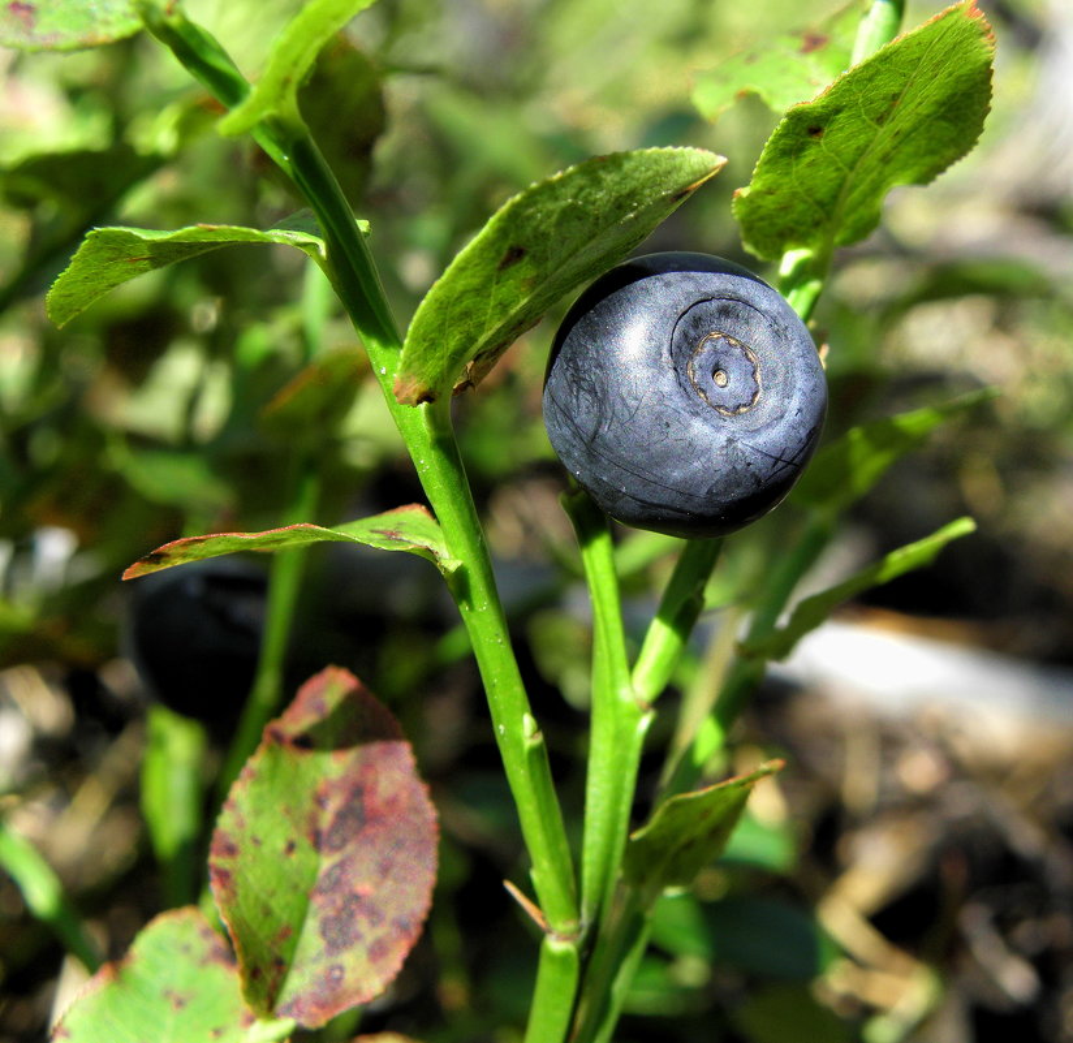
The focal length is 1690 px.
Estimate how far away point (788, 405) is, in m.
0.05
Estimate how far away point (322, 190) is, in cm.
4.5
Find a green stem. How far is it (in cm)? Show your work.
Location: (495, 660)
Edges: (425, 406), (573, 934)
Size in pixels = √((573 − 425)² + (934 − 406)²) = 548 px
True size ≈ 1.6 cm
Depth = focal length × true size / size in pixels = 1690 × 1.6 / 548 = 4.9 cm
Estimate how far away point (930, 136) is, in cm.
5.1
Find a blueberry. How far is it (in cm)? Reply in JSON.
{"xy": [682, 393], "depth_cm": 4.8}
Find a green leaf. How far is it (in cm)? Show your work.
Location: (324, 856)
Edges: (306, 1025), (345, 671)
Size in pixels = √((345 − 306)² + (1025 − 671)²) = 356 px
True size ≈ 1.2 cm
Depth = focal length × true size / size in pixels = 1690 × 1.2 / 356 = 5.7 cm
